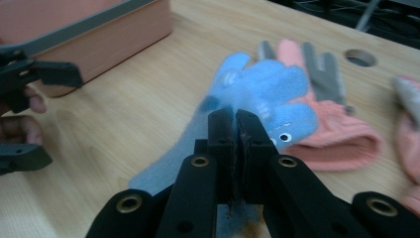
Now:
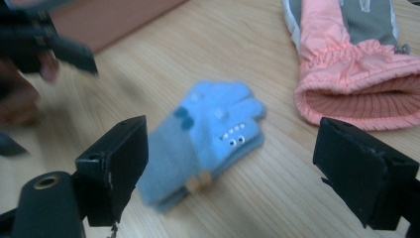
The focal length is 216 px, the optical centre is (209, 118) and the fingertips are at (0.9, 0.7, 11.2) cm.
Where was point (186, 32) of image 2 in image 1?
[171, 70]
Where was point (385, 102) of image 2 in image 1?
[343, 151]
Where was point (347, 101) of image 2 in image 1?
[319, 151]
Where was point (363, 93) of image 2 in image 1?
[329, 146]
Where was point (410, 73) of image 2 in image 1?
[360, 136]
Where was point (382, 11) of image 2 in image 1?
[332, 70]
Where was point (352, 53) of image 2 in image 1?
[318, 111]
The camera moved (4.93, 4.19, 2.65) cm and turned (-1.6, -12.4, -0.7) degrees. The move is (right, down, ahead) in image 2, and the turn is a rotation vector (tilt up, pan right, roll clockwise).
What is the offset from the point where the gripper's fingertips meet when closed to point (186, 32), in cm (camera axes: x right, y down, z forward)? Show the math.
In image 1: (171, 70)
Lens distortion: small
Corrected for the turn = (171, 70) rotated by (1.6, 12.4, 0.7) degrees = (219, 64)
Parallax in x = 219 - 186 = 33 px
Pixels from centre = 219 - 209 = 10 px
Depth = (focal length · move right - pixels from centre · move ahead) / parallax = (216 · 4.93 - 10 · 2.65) / 33 = (1064.88 - 26.5) / 33 = 1038.38 / 33 = 31.5 cm
Right of the camera = (x - centre x) · depth / focal length = (186 - 209) · 31.5 / 216 = -3.4 cm
Down from the camera = (y - centre y) · depth / focal length = (32 - 118) · 31.5 / 216 = -12.5 cm
From the fingertips = (right, down, depth) - fingertips = (-3.4, -12.5, 31.5) - (0.9, 0.7, 11.2) = (-4.3, -13.2, 20.3) cm
Would closing now pinch that exact spot? no
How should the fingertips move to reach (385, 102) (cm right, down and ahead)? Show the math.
In image 1: (343, 151)
Lens distortion: small
Corrected for the turn = (343, 151) rotated by (1.6, 12.4, 0.7) degrees = (418, 153)
Parallax in y = 153 - 102 = 51 px
Pixels from centre = 153 - 118 = 35 px
Depth = (focal length · move down - pixels from centre · move ahead) / parallax = (216 · 4.19 - 35 · 2.65) / 51 = (905.04 - 92.75) / 51 = 812.29 / 51 = 15.9 cm
Right of the camera = (x - centre x) · depth / focal length = (385 - 209) · 15.9 / 216 = 13.0 cm
Down from the camera = (y - centre y) · depth / focal length = (102 - 118) · 15.9 / 216 = -1.2 cm
From the fingertips = (right, down, depth) - fingertips = (13.0, -1.2, 15.9) - (0.9, 0.7, 11.2) = (12.1, -1.9, 4.7) cm
Would closing now pinch that exact spot? no
